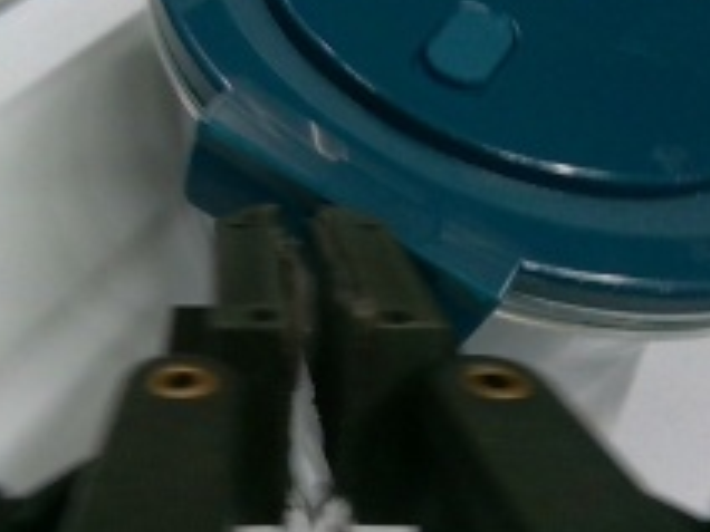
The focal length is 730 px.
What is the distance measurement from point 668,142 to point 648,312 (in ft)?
0.10

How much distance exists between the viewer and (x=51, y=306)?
0.491 ft

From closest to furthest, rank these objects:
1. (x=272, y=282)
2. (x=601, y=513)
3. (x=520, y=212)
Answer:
(x=601, y=513), (x=272, y=282), (x=520, y=212)

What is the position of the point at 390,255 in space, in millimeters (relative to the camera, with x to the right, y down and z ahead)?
(4, -1, 86)

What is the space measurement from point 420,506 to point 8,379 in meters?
0.10

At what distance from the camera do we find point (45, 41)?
193mm

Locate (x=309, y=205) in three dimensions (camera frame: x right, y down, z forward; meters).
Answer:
(-0.006, -0.008, 0.097)

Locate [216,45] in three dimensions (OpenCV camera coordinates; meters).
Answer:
(-0.020, -0.032, 0.103)

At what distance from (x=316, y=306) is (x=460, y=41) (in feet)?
0.18

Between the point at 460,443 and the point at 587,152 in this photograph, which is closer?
the point at 460,443

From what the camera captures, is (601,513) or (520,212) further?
(520,212)

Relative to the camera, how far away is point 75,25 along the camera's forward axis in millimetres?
200

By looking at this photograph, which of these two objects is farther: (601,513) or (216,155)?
(216,155)

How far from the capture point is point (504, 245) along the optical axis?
0.325 feet

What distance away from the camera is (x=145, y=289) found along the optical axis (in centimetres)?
15.9

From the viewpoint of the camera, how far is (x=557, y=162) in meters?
0.11

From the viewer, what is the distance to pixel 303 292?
0.09 meters

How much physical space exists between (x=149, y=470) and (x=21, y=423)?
0.306 feet

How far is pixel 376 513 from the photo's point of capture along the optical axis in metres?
0.08

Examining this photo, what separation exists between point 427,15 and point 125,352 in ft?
0.29

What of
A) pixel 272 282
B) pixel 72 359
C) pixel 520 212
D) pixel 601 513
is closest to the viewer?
pixel 601 513

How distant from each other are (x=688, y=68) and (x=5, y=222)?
14.2 cm

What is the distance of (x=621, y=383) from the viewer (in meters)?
0.18
